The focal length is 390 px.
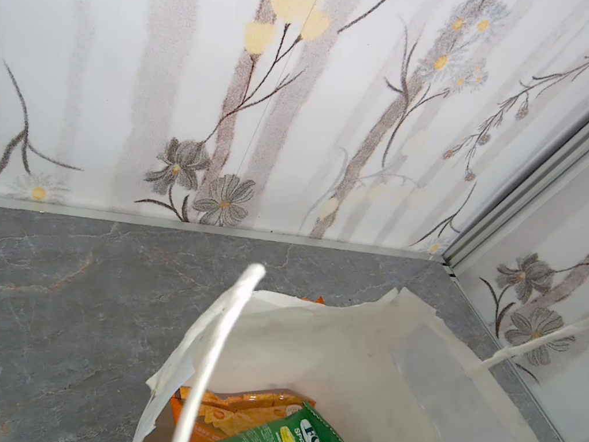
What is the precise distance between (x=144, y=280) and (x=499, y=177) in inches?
28.71

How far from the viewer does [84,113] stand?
45.4 cm

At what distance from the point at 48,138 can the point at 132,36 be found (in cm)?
16.5

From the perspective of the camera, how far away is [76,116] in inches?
17.83

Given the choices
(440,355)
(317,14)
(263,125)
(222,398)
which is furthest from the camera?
(263,125)

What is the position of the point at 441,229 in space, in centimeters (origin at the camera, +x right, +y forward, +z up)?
(30.7, 94.4, -2.4)

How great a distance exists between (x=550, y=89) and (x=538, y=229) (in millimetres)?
259

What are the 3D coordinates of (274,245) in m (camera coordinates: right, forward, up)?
(-0.038, 0.681, -0.042)

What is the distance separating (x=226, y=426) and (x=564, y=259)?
78.2 centimetres

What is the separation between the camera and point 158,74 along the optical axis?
46.6cm

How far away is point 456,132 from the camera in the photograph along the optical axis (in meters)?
0.750

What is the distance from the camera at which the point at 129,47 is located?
1.421ft

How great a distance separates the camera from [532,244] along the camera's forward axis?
2.925 feet

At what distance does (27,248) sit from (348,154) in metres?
0.507

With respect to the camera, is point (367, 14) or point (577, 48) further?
point (577, 48)

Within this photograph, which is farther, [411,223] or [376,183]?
[411,223]

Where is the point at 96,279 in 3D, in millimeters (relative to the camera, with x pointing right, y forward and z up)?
(-249, 444, -69)

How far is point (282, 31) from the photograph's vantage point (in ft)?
1.652

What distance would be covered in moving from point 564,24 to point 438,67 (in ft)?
0.605

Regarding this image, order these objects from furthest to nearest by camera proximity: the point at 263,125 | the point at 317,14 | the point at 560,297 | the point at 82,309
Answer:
the point at 560,297, the point at 263,125, the point at 317,14, the point at 82,309

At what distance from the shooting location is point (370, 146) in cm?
69.3

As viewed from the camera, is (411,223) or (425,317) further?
(411,223)

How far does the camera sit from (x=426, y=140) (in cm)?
73.6
